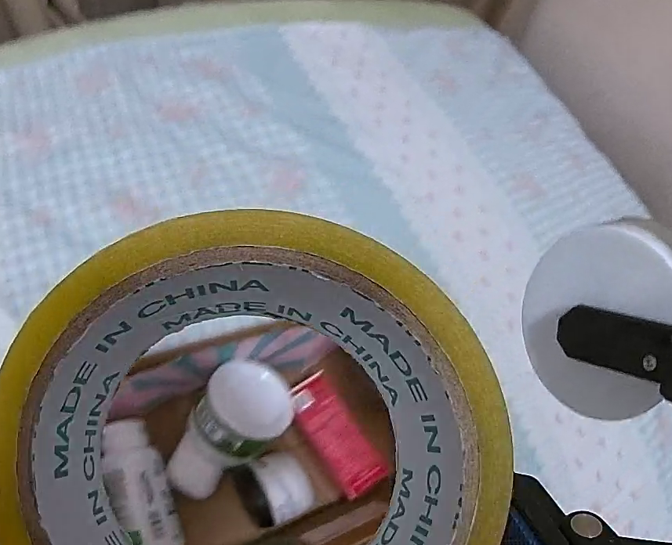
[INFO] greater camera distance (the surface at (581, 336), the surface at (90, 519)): surface at (581, 336)
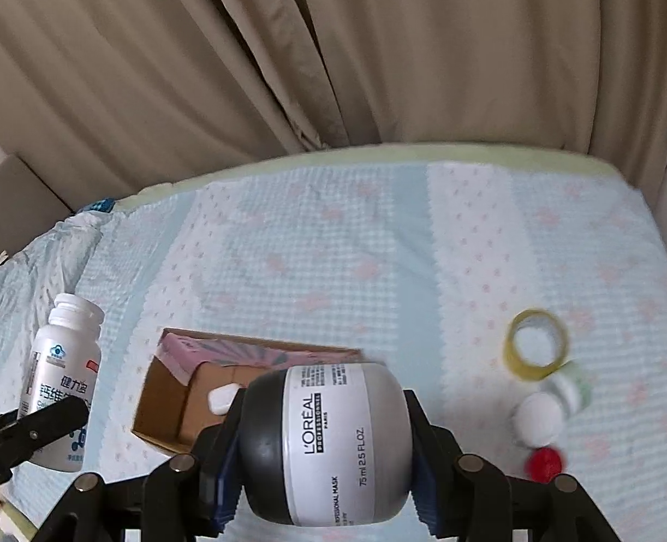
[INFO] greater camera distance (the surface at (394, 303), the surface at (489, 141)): surface at (489, 141)
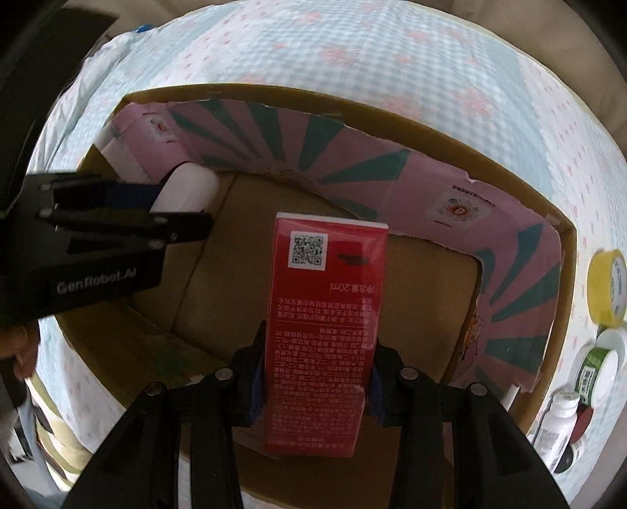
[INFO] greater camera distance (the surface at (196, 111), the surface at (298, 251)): surface at (196, 111)
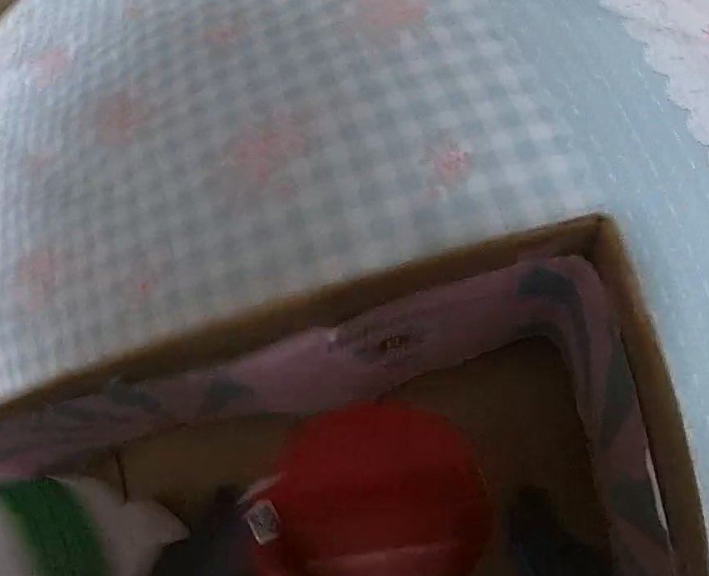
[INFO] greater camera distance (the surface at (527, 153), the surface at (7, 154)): surface at (7, 154)
